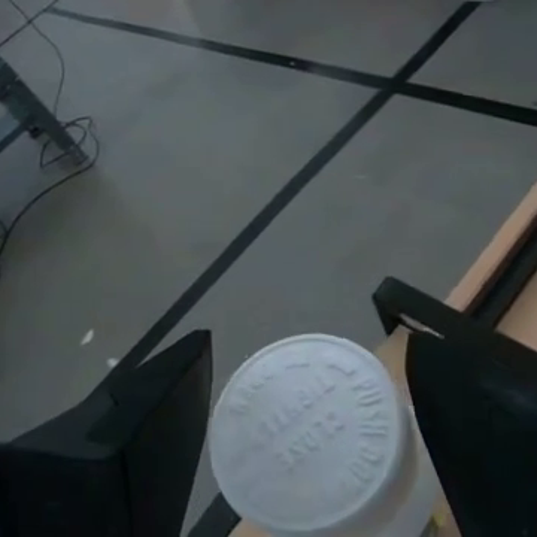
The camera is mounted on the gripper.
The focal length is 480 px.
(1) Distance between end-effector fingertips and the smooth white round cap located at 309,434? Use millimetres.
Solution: Approx. 20mm.
